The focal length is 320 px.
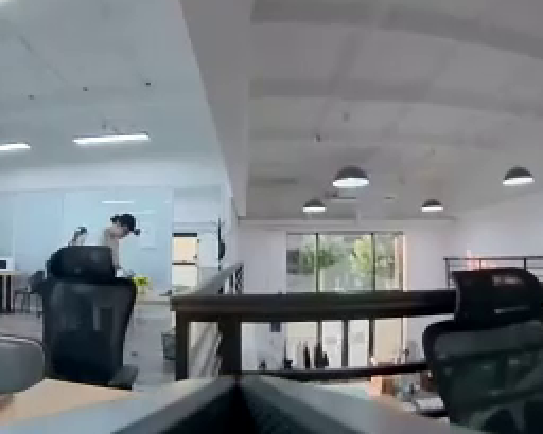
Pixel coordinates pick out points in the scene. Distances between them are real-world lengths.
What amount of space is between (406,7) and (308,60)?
136.3cm

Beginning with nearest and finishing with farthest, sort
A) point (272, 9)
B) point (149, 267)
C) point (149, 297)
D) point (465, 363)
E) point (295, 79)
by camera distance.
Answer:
1. point (465, 363)
2. point (149, 297)
3. point (272, 9)
4. point (295, 79)
5. point (149, 267)

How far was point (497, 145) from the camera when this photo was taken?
579.9 cm

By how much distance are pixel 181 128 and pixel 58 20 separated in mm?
2939

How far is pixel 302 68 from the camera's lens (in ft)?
13.357

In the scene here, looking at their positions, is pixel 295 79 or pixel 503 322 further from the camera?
pixel 295 79

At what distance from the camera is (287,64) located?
13.072 ft

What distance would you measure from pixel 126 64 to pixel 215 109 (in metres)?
2.640

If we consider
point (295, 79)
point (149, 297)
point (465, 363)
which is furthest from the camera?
point (295, 79)

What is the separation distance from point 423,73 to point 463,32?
2.892ft

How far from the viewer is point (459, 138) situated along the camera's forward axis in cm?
581.6

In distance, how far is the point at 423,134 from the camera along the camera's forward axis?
5729 millimetres

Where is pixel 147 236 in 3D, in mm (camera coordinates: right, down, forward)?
(-2149, 330, 5248)

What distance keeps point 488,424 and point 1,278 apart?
6.604 m

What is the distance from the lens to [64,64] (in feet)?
11.758

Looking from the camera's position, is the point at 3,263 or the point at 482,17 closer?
the point at 482,17

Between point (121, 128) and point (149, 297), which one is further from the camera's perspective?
point (121, 128)

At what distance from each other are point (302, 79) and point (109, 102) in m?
3.165

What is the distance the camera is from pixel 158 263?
17.002ft

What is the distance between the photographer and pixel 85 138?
4.348 meters

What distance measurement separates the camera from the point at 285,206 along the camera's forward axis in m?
6.144

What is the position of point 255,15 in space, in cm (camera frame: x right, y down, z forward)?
(-14.0, -218.6, 312.5)

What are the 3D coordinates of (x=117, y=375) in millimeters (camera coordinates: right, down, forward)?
(-618, 653, 1122)
